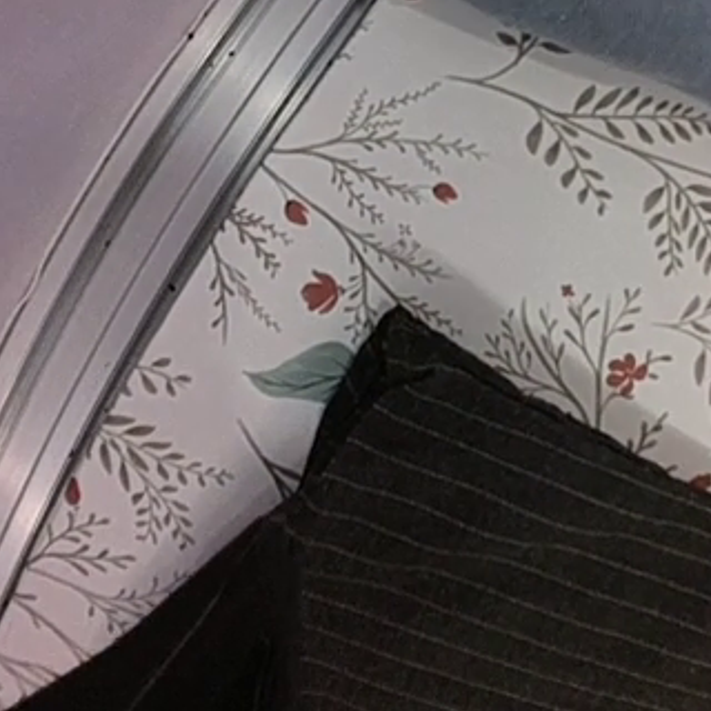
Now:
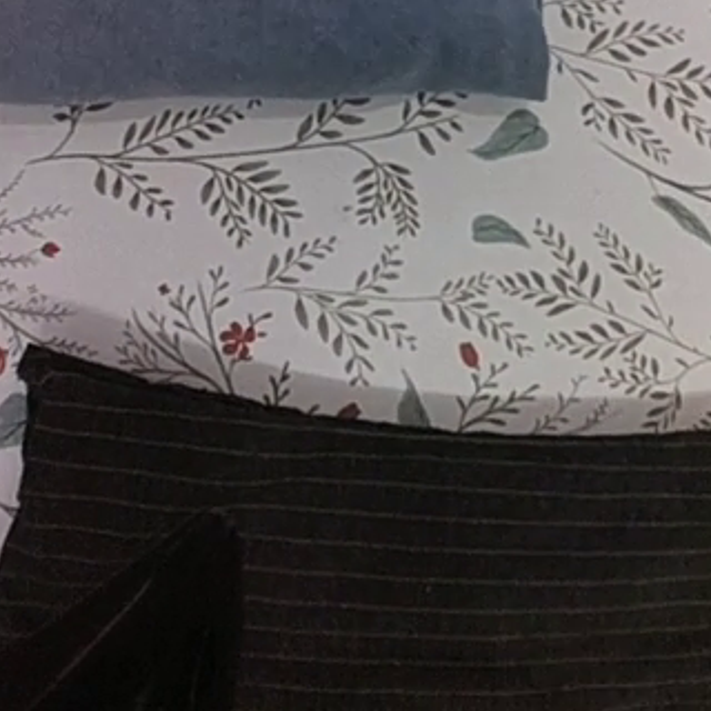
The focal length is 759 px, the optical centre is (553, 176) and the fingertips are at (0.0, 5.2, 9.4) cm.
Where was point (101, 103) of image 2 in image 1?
[560, 46]
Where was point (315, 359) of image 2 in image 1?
[694, 419]
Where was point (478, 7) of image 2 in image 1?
out of view
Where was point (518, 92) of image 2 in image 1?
out of view
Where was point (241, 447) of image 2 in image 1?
[602, 497]
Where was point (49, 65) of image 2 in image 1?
out of view
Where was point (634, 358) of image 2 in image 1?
out of view
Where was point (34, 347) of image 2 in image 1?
[397, 310]
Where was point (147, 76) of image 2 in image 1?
[676, 63]
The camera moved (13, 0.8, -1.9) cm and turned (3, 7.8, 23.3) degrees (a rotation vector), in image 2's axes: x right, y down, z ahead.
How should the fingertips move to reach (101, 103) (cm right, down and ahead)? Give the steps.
In image 1: (560, 46)
Lens distortion: too large to triangulate
Estimated depth ≈ 23.9 cm
Right of the camera ≈ -16.3 cm
Down from the camera ≈ -2.6 cm
From the fingertips = (right, down, depth) - fingertips = (-16.3, -2.6, 23.9) - (0.0, 5.2, 9.4) = (-16.3, -7.8, 14.5) cm
Between the fingers? no
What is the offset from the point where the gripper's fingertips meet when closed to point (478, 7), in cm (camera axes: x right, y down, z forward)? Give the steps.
In image 1: out of view, so can't triangulate
Estimated depth ≈ 26.1 cm
Right of the camera = (x - centre x) × depth / focal length = (478 - 553) × 26.1 / 759 = -2.6 cm
Down from the camera = (y - centre y) × depth / focal length = (7 - 176) × 26.1 / 759 = -5.8 cm
From the fingertips = (right, down, depth) - fingertips = (-2.6, -5.8, 26.1) - (0.0, 5.2, 9.4) = (-2.6, -11.0, 16.7) cm
Between the fingers? no
